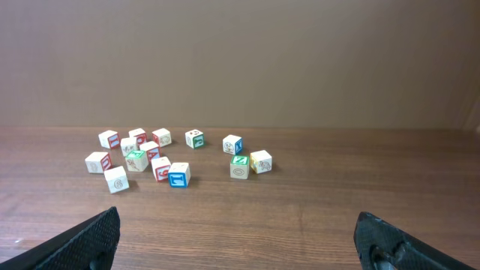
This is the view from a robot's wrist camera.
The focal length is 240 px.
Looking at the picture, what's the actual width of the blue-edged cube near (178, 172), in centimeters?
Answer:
3.6
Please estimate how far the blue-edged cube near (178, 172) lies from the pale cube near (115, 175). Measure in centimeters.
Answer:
10.3
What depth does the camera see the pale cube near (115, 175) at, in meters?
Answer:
0.400
